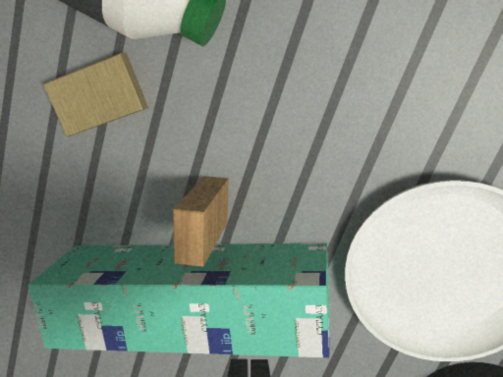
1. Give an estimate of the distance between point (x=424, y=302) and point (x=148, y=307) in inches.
7
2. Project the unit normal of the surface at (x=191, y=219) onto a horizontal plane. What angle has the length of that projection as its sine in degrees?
0
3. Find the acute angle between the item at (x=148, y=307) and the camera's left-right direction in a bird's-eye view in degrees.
5
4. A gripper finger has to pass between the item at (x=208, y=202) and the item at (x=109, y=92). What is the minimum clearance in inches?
2
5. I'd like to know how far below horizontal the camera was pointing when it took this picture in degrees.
70
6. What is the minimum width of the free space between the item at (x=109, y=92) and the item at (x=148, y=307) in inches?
3
